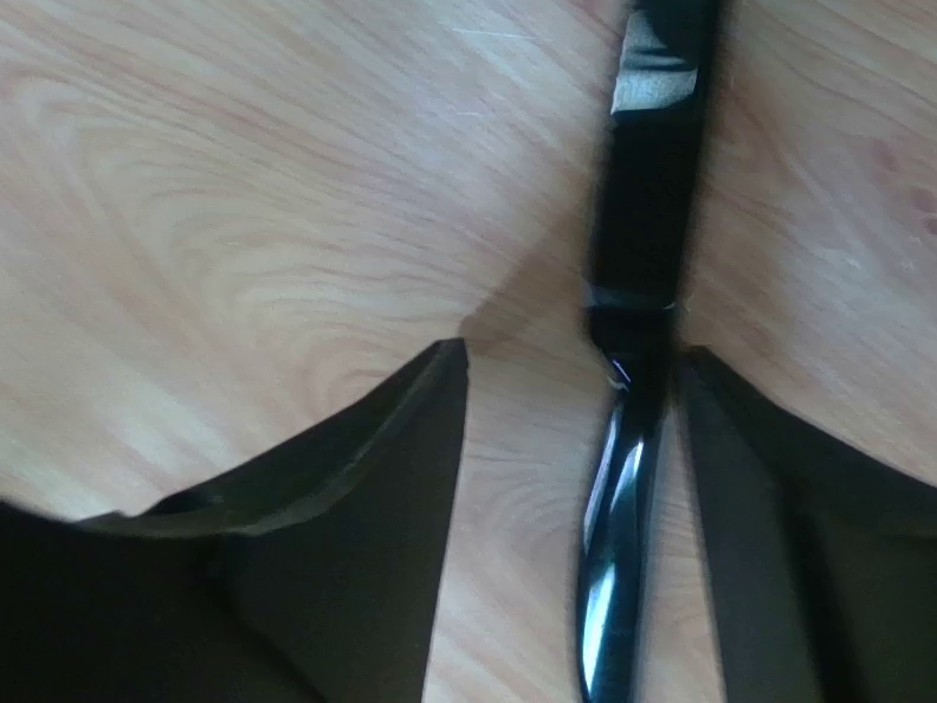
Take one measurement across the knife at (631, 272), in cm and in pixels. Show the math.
Real span ≈ 1.8 cm
Opposite edges: (589, 266), (681, 279)
Span in the image = sqrt((681 - 589)^2 + (279 - 266)^2) = 93 px
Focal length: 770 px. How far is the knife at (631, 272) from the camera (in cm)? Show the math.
Distance = focal length * real span / span in the image = 770 * 1.8 / 93 = 14.9 cm
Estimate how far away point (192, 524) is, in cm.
6.5
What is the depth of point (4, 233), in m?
0.158
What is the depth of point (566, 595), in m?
0.170
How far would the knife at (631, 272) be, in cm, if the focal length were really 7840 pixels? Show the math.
Distance = focal length * real span / span in the image = 7840 * 1.8 / 93 = 151.7 cm
